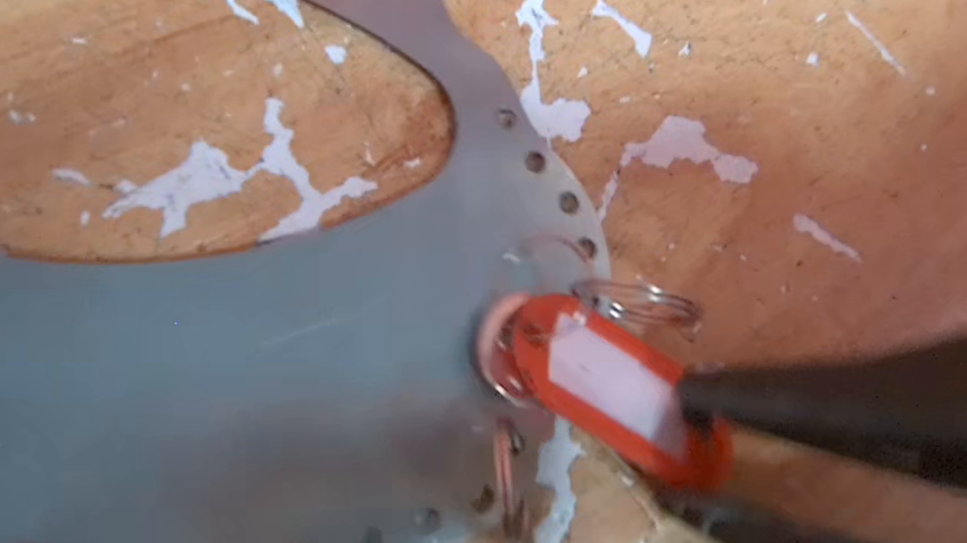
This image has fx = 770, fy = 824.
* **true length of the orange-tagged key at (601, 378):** 5 cm
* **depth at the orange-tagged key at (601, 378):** 14 cm
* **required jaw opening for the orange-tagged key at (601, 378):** 2 cm
